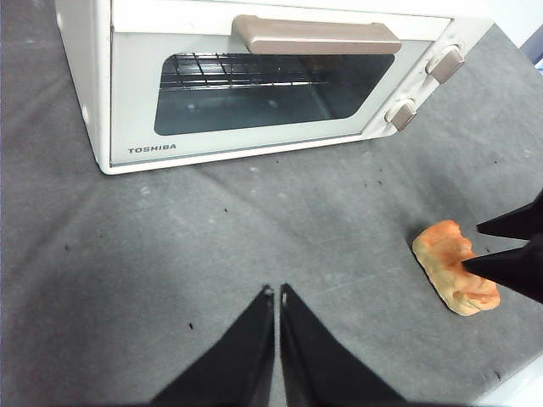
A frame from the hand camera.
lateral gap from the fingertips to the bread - Right by 7 inches
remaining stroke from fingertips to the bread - 10 inches
